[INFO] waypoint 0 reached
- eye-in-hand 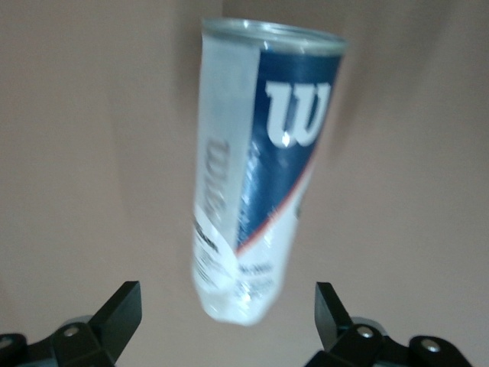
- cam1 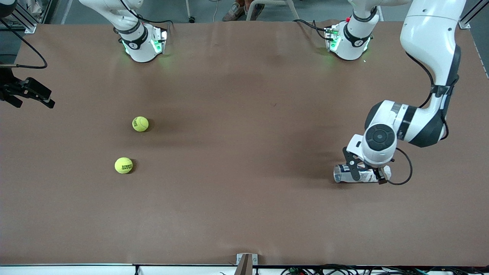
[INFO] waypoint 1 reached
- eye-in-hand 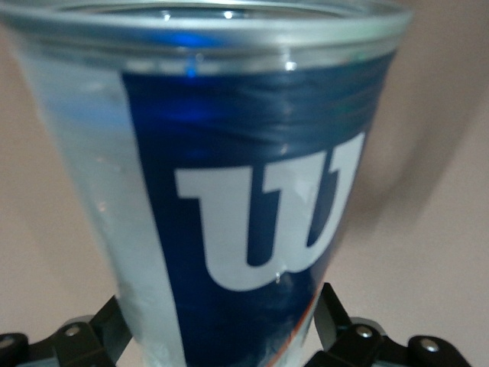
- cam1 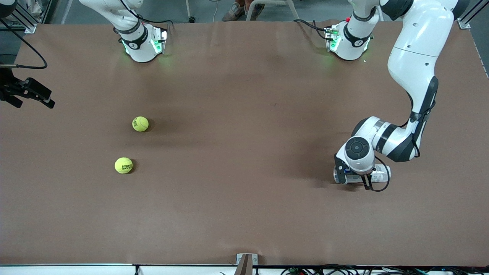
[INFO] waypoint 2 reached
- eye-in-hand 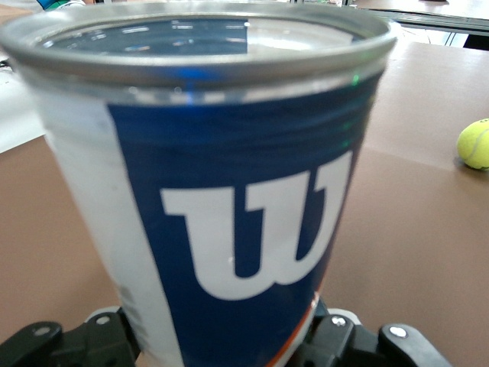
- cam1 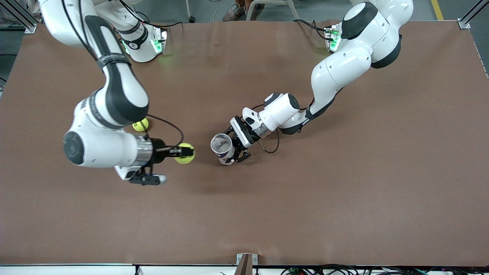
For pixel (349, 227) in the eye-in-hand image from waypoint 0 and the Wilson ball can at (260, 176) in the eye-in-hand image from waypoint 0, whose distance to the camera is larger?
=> Out of pixel (349, 227) in the eye-in-hand image from waypoint 0 and the Wilson ball can at (260, 176) in the eye-in-hand image from waypoint 0, the one further from the camera is pixel (349, 227) in the eye-in-hand image from waypoint 0.
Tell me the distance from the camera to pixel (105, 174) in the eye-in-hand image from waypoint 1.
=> Pixel (105, 174) in the eye-in-hand image from waypoint 1 lies at roughly 12.6 centimeters from the camera.
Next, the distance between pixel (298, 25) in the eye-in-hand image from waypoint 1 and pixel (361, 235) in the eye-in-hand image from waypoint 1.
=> The distance of pixel (298, 25) in the eye-in-hand image from waypoint 1 from pixel (361, 235) in the eye-in-hand image from waypoint 1 is about 9.9 centimeters.
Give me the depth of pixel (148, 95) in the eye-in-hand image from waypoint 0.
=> The range from the camera to pixel (148, 95) in the eye-in-hand image from waypoint 0 is 21.5 centimeters.
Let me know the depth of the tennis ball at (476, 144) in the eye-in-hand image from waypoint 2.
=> The camera's distance to the tennis ball at (476, 144) in the eye-in-hand image from waypoint 2 comes out to 36.4 centimeters.
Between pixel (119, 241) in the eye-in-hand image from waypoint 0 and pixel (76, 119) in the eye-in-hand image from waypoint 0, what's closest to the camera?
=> Between pixel (119, 241) in the eye-in-hand image from waypoint 0 and pixel (76, 119) in the eye-in-hand image from waypoint 0, the one closer to the camera is pixel (76, 119) in the eye-in-hand image from waypoint 0.
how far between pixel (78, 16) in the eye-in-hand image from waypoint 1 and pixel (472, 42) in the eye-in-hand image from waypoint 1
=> A straight line from pixel (78, 16) in the eye-in-hand image from waypoint 1 to pixel (472, 42) in the eye-in-hand image from waypoint 1 would be 12.7 centimeters long.
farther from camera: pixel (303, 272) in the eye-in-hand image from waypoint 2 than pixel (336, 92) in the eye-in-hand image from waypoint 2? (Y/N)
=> Y
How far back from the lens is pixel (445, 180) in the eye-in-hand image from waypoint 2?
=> From the lens, pixel (445, 180) in the eye-in-hand image from waypoint 2 is about 37.3 centimeters away.
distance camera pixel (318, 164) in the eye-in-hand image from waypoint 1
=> The distance between the lens and pixel (318, 164) in the eye-in-hand image from waypoint 1 is 12.1 centimeters.
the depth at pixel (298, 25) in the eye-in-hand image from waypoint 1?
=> The camera's distance to pixel (298, 25) in the eye-in-hand image from waypoint 1 comes out to 9.5 centimeters.
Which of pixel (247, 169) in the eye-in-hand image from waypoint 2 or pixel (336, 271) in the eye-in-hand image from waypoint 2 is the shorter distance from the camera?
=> From the camera's viewpoint, the closer of pixel (247, 169) in the eye-in-hand image from waypoint 2 and pixel (336, 271) in the eye-in-hand image from waypoint 2 is pixel (247, 169) in the eye-in-hand image from waypoint 2.
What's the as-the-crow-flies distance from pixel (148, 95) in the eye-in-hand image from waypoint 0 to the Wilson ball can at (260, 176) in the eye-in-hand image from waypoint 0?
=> Straight-line distance, pixel (148, 95) in the eye-in-hand image from waypoint 0 to the Wilson ball can at (260, 176) in the eye-in-hand image from waypoint 0: 11.6 centimeters.
